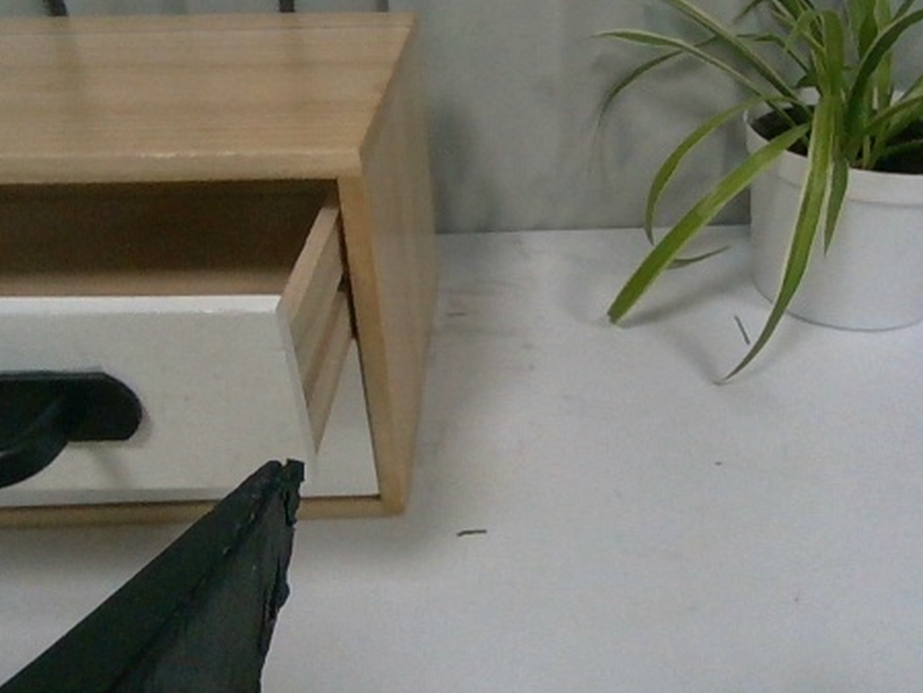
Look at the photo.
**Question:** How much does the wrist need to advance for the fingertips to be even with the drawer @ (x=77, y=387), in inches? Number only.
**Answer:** 5

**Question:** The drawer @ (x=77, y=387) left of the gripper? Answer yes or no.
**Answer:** yes

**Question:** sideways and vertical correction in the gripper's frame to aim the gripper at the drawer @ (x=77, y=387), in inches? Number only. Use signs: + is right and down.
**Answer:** [-6, 4]

